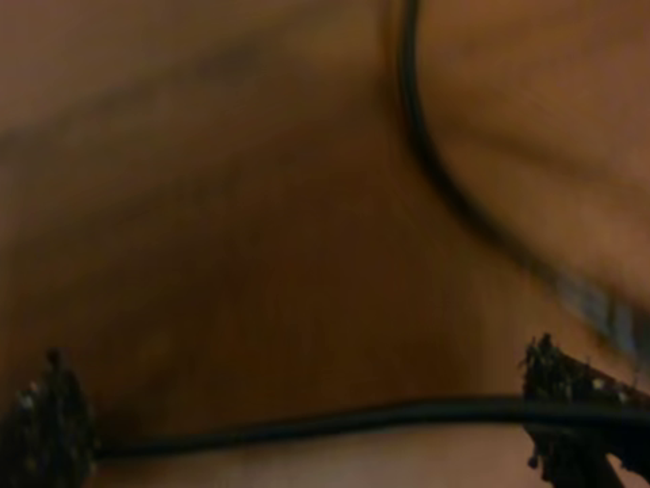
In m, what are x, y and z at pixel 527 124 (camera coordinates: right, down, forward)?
(0.058, -0.035, 0.131)

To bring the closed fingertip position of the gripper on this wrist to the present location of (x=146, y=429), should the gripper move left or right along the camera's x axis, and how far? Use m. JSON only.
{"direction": "left", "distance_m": 0.036}

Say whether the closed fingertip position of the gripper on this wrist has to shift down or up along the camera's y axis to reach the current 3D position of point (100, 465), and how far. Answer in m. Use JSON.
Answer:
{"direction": "down", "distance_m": 0.018}

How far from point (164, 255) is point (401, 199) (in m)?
0.06

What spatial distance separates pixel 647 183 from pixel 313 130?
100 mm

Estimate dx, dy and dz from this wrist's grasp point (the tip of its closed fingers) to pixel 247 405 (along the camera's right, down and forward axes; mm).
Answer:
(-12, 6, 13)

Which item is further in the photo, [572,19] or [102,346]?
[572,19]

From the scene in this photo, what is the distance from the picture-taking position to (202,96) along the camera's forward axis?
115 mm

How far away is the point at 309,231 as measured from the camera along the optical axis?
0.12m

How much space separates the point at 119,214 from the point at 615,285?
137mm

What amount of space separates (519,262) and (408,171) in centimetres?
4.0

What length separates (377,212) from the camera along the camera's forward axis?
0.393 ft

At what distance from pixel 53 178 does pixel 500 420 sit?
132 mm

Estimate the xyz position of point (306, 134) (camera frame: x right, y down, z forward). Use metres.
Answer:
(-0.005, -0.030, 0.119)

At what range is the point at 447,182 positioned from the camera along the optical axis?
0.408ft

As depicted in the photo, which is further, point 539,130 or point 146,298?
point 539,130

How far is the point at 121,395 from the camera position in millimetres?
103

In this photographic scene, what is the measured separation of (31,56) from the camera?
0.11 m

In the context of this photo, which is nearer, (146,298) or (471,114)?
(146,298)

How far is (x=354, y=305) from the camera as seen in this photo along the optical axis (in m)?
0.12

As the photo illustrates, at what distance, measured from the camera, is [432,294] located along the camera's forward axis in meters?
0.12

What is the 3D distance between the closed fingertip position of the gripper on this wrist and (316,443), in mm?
22

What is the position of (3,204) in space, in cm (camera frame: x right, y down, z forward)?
(-8.0, -1.0, 10.3)

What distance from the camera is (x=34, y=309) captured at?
102mm

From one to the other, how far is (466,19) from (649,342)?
0.347 feet
